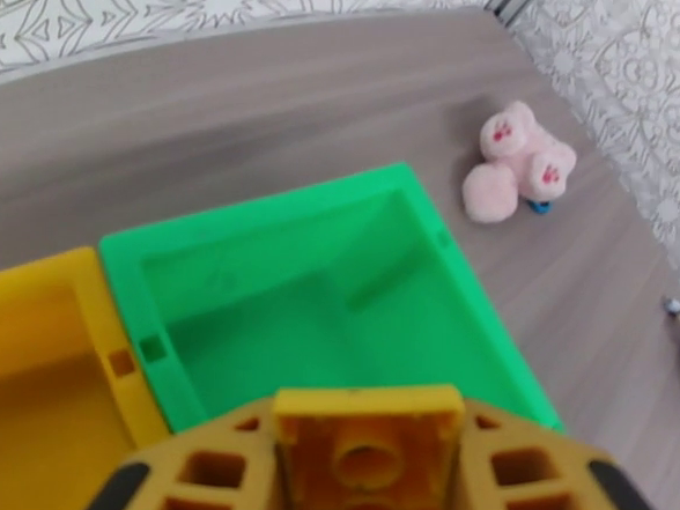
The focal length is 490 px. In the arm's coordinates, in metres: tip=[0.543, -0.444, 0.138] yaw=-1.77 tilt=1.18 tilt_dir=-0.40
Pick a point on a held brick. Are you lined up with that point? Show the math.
Held brick: pixel (368, 449)
Spot straight below the gripper: (369, 423)
Gap right in the image ~ -0.011 m
Gap up in the image ~ -0.008 m
Image right, in the arm's axes = (cos(yaw), sin(yaw)) = (cos(-1.77), sin(-1.77)) = (-0.198, -0.980)
Image up, in the arm's axes = (-sin(yaw), cos(yaw)) = (0.980, -0.198)
Move = gap right * image right + gap up * image up = -0.011 * (-0.198, -0.980) + (-0.008) * (0.980, -0.198) = (-0.006, 0.012) m
Target = tip + move = (0.543, -0.444) + (-0.006, 0.012) = (0.537, -0.432) m
Distance to move = sqrt((-0.006)**2 + 0.012**2) = 0.013 m
Lined up (within 0.02 m)? 0.013 < 0.02, so yes
